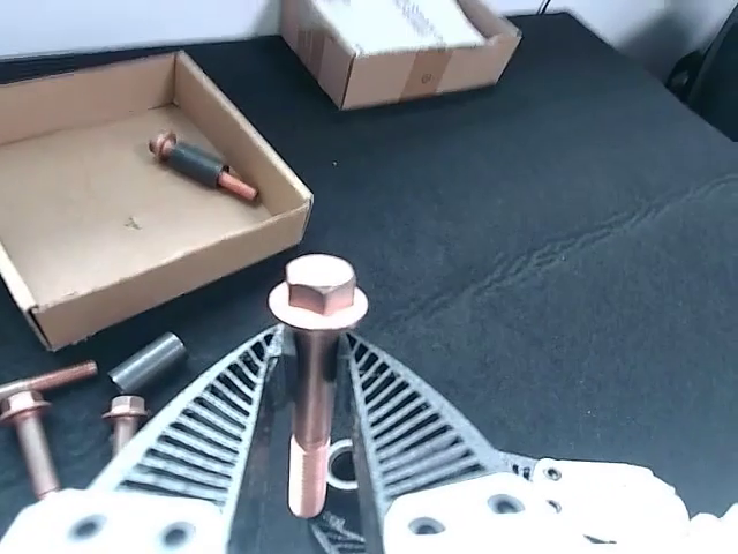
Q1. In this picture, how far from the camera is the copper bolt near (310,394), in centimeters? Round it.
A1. 13 centimeters

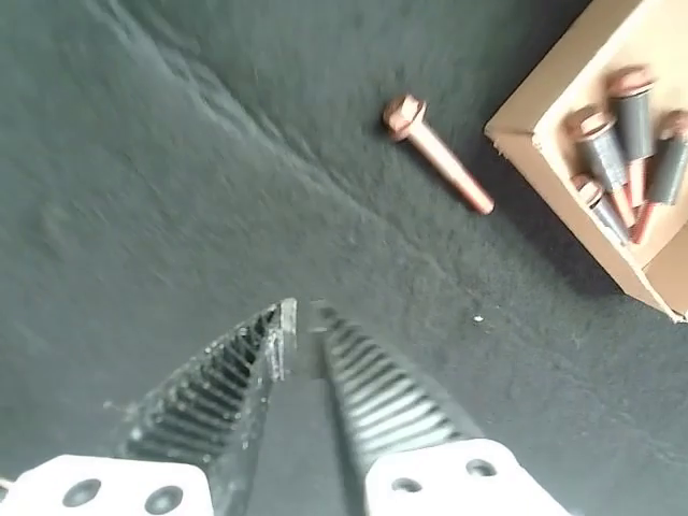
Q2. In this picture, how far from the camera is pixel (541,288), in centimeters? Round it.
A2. 27 centimeters

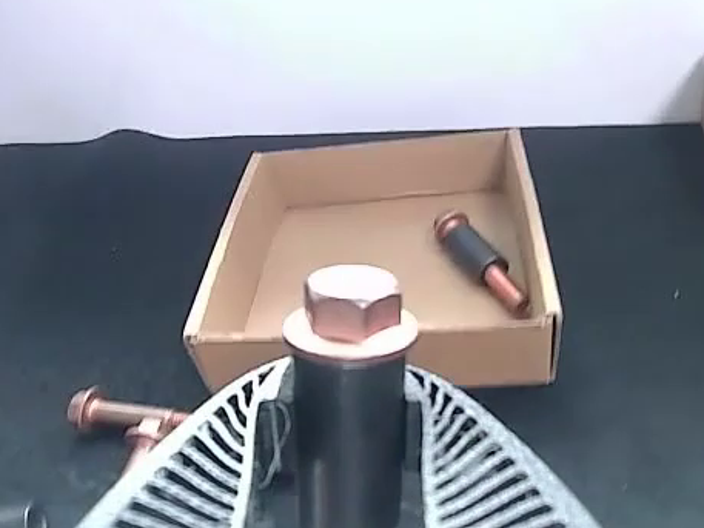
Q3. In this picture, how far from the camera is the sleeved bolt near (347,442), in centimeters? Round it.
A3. 12 centimeters

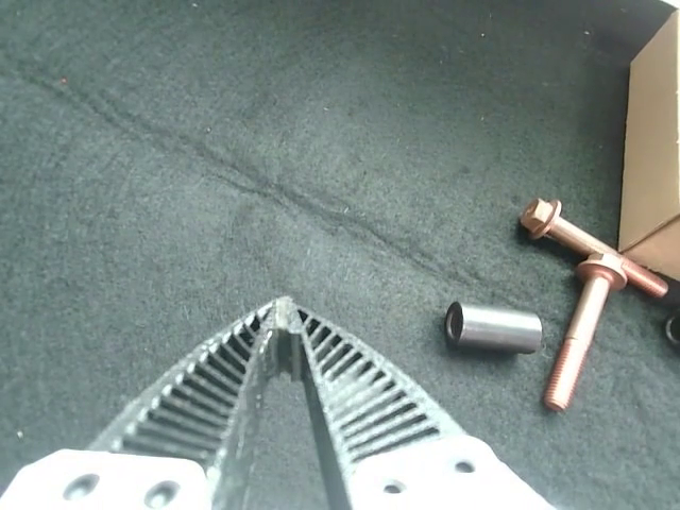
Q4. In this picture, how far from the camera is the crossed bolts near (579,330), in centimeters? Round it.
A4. 20 centimeters

